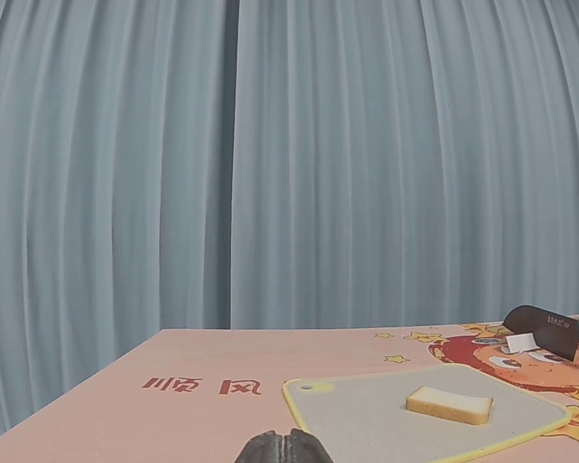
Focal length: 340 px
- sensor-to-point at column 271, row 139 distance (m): 1.242
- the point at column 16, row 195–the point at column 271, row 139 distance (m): 1.087
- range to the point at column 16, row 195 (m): 1.157
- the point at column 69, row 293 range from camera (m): 1.143
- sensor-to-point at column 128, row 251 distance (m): 1.172
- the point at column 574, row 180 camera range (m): 1.294
